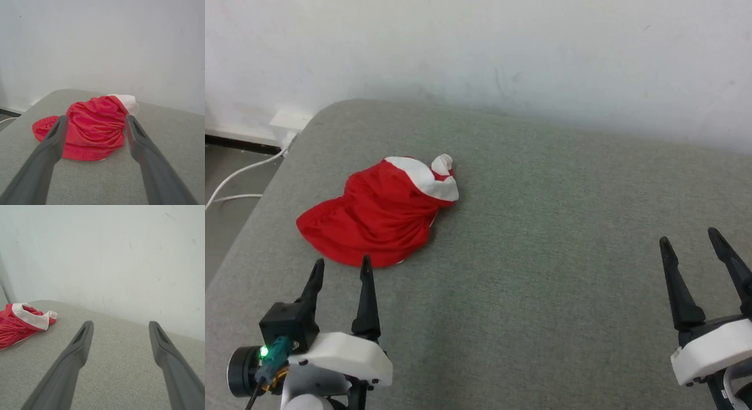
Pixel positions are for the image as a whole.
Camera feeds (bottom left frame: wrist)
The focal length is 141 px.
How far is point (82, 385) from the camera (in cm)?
24.9
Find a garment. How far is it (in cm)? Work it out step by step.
Position in the image: (3, 329)
Edge pixels: (2, 310), (17, 343)
Span in the image = sqrt((17 - 2)^2 + (343 - 310)^2) = 36 px
Real span ≈ 8.5 cm
Distance from the camera = focal length * real span / span in the image = 141 * 8.5 / 36 = 33.3 cm
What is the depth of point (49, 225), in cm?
59.8
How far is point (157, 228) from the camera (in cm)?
43.4
